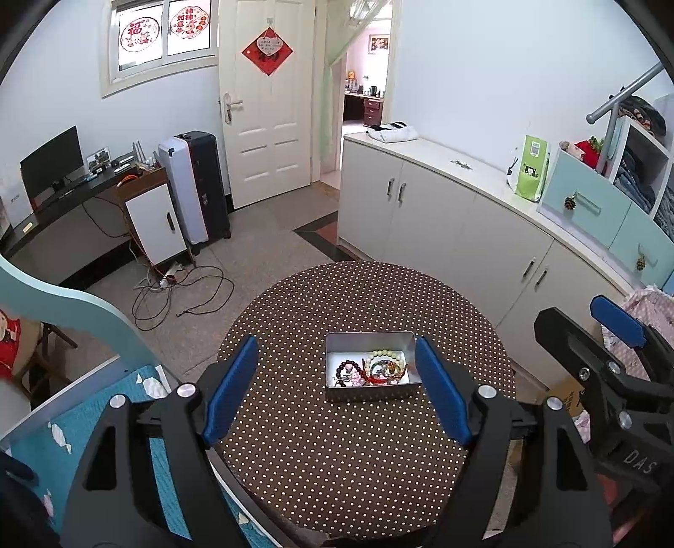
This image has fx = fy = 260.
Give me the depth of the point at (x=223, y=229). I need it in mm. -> 1627
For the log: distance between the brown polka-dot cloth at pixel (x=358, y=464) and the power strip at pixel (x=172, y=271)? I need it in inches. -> 59.5
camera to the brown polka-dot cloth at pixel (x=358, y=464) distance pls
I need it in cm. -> 28.4
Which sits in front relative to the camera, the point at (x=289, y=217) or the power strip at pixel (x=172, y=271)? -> power strip at pixel (x=172, y=271)
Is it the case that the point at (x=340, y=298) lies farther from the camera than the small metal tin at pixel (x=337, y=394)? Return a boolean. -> True
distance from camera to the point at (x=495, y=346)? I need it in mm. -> 430
